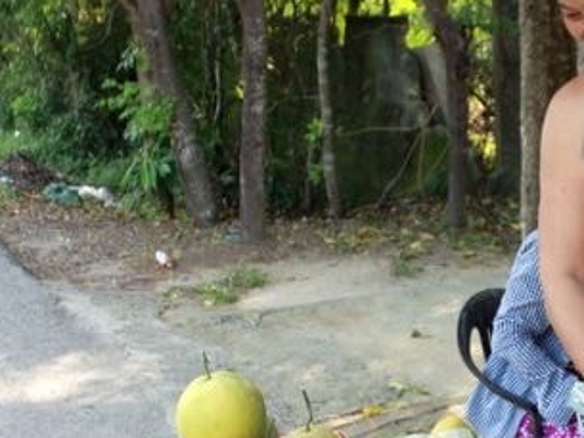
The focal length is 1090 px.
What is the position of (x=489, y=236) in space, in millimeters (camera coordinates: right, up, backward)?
(1456, -127, -7991)

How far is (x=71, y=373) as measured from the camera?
18.0 ft

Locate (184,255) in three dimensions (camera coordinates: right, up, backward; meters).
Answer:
(-0.77, -0.26, -7.85)

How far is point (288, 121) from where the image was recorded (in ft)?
29.7

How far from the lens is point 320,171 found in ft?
28.7

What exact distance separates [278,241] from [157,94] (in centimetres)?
153

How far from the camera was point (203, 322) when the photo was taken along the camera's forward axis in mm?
6246

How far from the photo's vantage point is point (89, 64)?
11.3 meters

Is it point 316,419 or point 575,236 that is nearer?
point 575,236

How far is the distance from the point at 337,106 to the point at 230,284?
2.48 meters

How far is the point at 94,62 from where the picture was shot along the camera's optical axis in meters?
11.3

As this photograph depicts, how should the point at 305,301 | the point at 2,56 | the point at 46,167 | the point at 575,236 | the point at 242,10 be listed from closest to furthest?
the point at 575,236, the point at 305,301, the point at 242,10, the point at 46,167, the point at 2,56

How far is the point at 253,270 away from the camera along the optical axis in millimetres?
7344

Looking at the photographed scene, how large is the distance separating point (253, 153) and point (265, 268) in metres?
1.02

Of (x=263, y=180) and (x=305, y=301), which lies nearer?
(x=305, y=301)

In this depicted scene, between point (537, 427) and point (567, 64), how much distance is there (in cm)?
249

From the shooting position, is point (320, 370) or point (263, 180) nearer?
point (320, 370)

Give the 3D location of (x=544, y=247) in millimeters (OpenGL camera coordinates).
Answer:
(469, -53, -2005)

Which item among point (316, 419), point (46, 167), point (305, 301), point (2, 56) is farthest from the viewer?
point (2, 56)

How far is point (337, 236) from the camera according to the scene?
8211mm

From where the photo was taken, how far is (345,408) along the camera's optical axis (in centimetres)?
482

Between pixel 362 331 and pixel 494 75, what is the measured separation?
11.3 ft

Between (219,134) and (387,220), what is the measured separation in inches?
63.6
